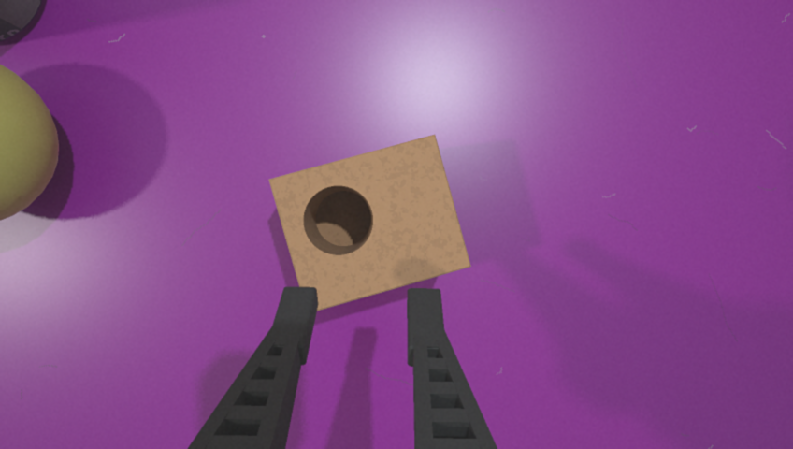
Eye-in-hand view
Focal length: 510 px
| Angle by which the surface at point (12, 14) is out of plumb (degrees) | 0 |
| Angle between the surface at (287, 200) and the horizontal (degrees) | 0 |
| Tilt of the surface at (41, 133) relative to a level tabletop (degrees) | 90 |
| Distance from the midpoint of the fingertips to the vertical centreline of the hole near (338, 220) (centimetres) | 2 |
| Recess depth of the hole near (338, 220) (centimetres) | 5 |
